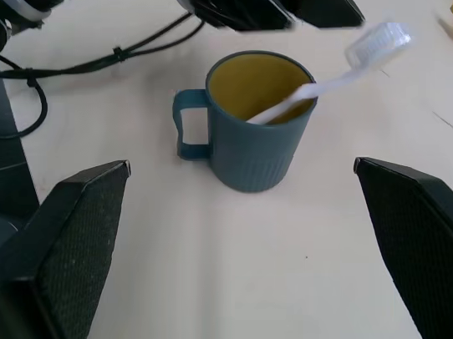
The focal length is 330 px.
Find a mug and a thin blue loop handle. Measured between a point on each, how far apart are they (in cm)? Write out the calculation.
Mug: pixel (248, 155), depth ≈ 23.9 cm
Thin blue loop handle: pixel (187, 98), depth ≈ 23.1 cm
Offset in the image plane ≈ 5.9 cm
Depth offset = 23.9 - 23.1 = 0.8 cm
Total distance = √(offset in the image plane² + depth offset²) = √(5.9² + 0.8²) = 6.0 cm
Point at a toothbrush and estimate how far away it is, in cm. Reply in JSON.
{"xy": [395, 40], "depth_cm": 18.6}
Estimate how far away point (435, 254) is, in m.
0.066
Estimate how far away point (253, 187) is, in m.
0.273
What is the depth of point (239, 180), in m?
0.268
